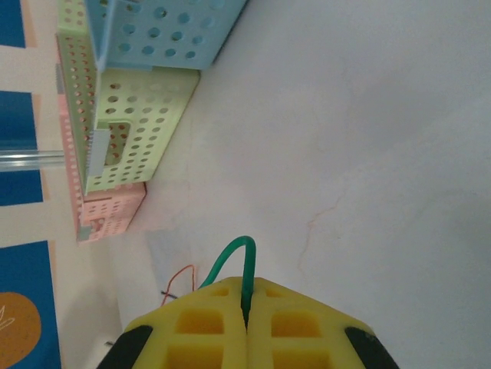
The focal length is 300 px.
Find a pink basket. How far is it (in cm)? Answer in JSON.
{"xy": [103, 213], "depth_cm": 41.8}
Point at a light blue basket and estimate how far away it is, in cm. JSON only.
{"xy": [135, 34], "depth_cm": 17.8}
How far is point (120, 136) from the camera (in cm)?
28.2
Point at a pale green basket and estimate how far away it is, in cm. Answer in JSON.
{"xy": [126, 111], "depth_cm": 25.2}
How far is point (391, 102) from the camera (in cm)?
12.2
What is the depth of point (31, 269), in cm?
74.3
